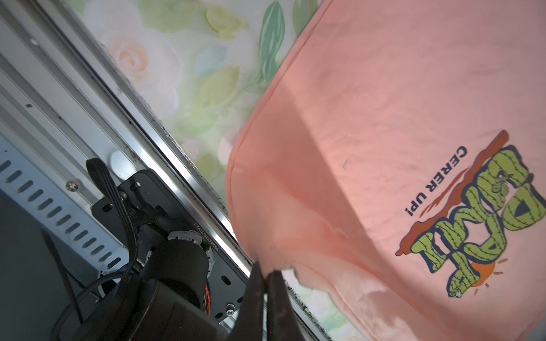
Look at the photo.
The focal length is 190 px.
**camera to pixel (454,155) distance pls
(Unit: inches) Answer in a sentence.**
In camera coordinates, pixel (454,155) has a depth of 9.6 in.

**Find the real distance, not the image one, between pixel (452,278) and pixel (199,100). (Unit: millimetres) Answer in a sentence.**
The direct distance between pixel (452,278) and pixel (199,100) works out to 436 mm.

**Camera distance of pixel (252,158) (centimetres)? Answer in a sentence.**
Measured from the camera, pixel (252,158) is 20.9 cm away.

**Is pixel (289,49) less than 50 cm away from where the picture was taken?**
yes

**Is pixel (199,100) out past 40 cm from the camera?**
no

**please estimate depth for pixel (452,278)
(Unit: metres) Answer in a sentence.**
Relative to the camera, pixel (452,278) sits at a depth of 0.299 m.

